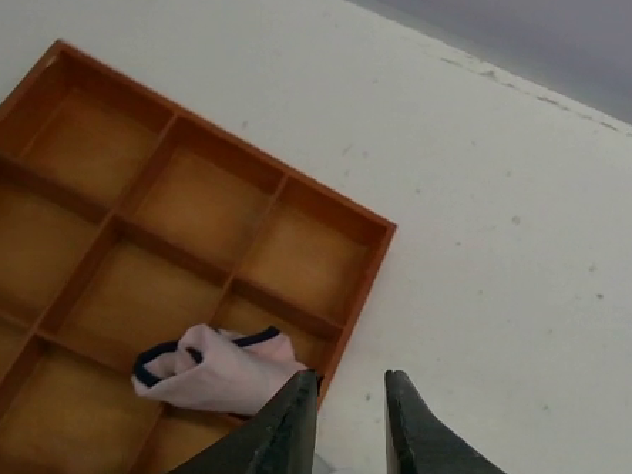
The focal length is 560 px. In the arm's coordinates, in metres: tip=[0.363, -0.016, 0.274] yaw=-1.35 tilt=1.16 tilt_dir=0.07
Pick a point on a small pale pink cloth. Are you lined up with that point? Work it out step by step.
Small pale pink cloth: pixel (221, 369)
Where the gripper would land, going straight down: (245, 427)
Offset right in the picture ≈ -0.024 m
Offset up in the picture ≈ 0.027 m
Picture right, in the arm's axes = (cos(yaw), sin(yaw)) = (cos(-1.35), sin(-1.35)) = (0.219, -0.976)
Picture up, in the arm's axes = (-sin(yaw), cos(yaw)) = (0.976, 0.219)
Move = offset right * picture right + offset up * picture up = -0.024 * (0.219, -0.976) + 0.027 * (0.976, 0.219) = (0.021, 0.029) m
Goal = tip + move = (0.363, -0.016) + (0.021, 0.029) = (0.384, 0.013) m
Length of the move = sqrt(0.021^2 + 0.029^2) = 0.036 m
Lined up (within 0.02 m)? 0.036 >= 0.02, so no
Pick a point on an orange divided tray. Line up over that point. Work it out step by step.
Orange divided tray: pixel (100, 222)
Where the gripper would land, going straight down: (245, 427)
Offset right in the picture ≈ -0.109 m
Offset up in the picture ≈ 0.134 m
Picture right, in the arm's axes = (cos(yaw), sin(yaw)) = (cos(-1.35), sin(-1.35)) = (0.219, -0.976)
Picture up, in the arm's axes = (-sin(yaw), cos(yaw)) = (0.976, 0.219)
Move = offset right * picture right + offset up * picture up = -0.109 * (0.219, -0.976) + 0.134 * (0.976, 0.219) = (0.107, 0.136) m
Goal = tip + move = (0.363, -0.016) + (0.107, 0.136) = (0.470, 0.120) m
Length of the move = sqrt(0.107^2 + 0.136^2) = 0.173 m
Lined up to begin with (within 0.02 m)? 0.173 >= 0.02, so no
